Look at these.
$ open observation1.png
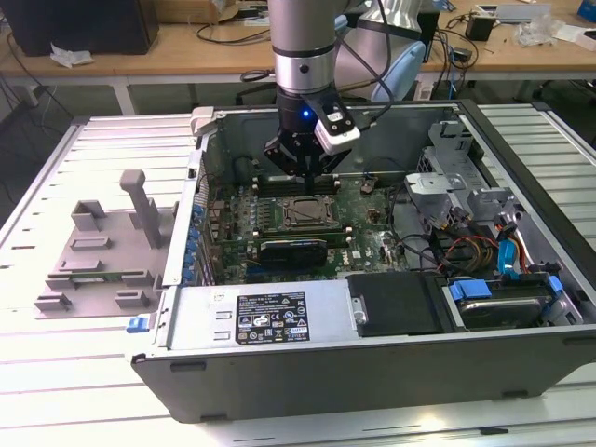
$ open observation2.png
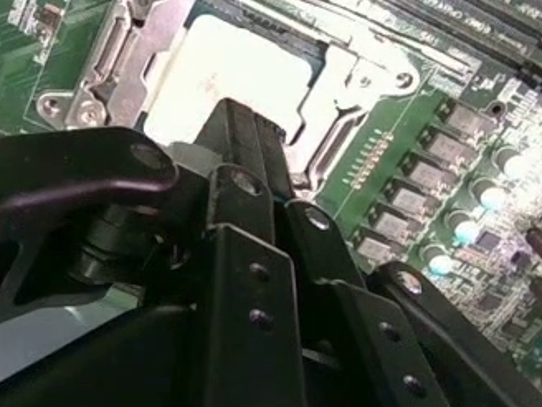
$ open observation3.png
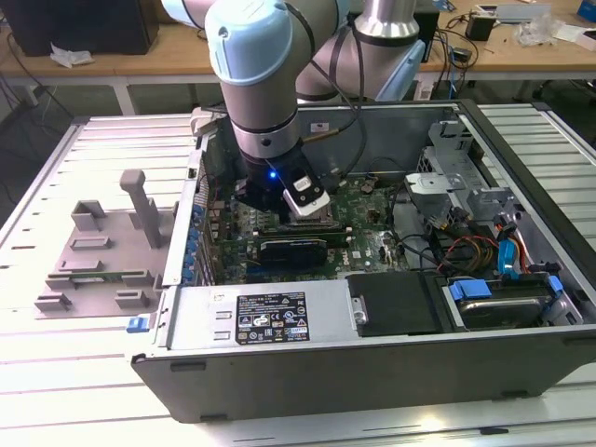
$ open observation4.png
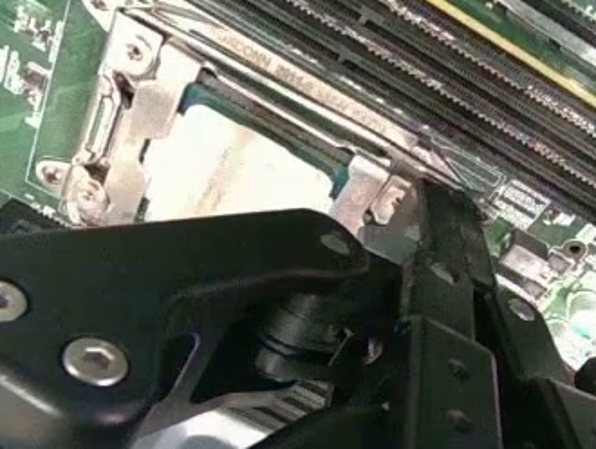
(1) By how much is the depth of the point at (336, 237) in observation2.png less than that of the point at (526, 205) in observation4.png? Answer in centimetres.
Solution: 4.0 cm
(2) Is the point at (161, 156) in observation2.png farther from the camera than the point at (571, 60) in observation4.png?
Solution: nope
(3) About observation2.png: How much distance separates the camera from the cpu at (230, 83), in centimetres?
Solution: 19.4 cm
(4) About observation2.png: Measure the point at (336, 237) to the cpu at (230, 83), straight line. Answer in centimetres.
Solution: 8.0 cm
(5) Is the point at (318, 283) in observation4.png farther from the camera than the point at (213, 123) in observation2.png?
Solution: nope
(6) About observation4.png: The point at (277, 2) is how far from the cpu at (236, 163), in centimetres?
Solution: 4.0 cm
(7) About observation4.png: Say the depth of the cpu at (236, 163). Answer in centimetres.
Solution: 17.8 cm
